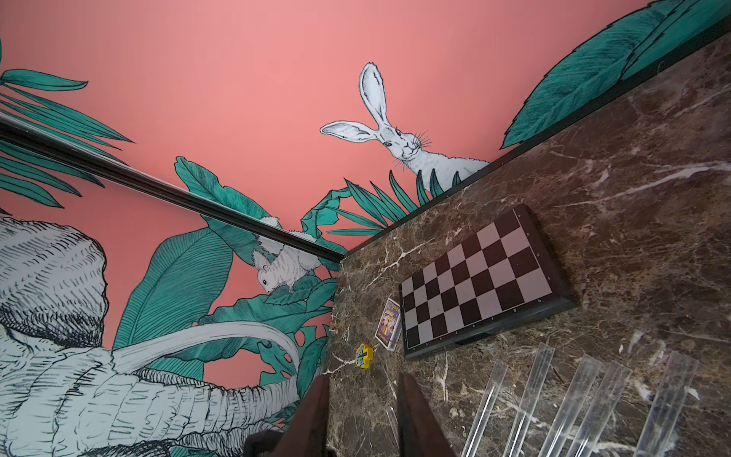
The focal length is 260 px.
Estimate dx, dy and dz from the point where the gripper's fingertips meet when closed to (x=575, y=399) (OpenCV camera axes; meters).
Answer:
(0.231, 0.115, 0.180)

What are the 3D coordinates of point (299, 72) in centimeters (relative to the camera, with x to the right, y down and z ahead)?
(-10.4, -25.1, 42.4)

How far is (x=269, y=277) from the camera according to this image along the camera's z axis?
2.732 feet

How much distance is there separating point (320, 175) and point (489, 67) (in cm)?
39.5

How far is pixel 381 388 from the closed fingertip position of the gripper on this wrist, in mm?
514

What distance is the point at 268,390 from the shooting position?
72.9 centimetres

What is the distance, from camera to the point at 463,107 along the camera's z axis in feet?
1.412

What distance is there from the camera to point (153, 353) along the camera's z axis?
621 mm

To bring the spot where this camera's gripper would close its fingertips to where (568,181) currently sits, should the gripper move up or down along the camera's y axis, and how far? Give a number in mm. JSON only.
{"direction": "up", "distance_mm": 119}

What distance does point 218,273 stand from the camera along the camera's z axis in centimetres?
75.7

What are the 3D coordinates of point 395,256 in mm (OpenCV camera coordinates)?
(85, 51, 653)

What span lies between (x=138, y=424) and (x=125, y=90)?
663mm

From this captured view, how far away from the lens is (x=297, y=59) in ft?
1.335

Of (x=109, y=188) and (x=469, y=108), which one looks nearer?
(x=469, y=108)

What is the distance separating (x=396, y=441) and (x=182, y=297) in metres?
0.622

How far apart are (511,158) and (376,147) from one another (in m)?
0.250

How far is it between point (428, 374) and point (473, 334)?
0.418ft

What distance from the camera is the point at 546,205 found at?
0.370 meters

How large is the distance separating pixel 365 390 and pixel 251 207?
0.570 metres

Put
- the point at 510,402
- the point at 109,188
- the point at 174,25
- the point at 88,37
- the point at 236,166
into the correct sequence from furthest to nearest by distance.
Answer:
the point at 109,188 > the point at 236,166 > the point at 88,37 > the point at 174,25 > the point at 510,402

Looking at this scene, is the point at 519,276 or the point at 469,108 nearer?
the point at 519,276

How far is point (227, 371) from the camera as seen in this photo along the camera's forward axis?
691 millimetres

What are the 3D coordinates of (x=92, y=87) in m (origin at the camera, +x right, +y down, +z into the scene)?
(-0.531, -0.273, 0.504)

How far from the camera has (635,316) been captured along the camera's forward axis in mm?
259

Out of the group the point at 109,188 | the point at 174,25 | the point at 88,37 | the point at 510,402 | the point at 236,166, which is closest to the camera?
the point at 510,402

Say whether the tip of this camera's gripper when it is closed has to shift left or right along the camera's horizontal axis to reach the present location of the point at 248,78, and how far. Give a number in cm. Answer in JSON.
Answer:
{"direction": "left", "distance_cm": 20.0}

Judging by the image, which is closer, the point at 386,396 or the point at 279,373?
the point at 386,396
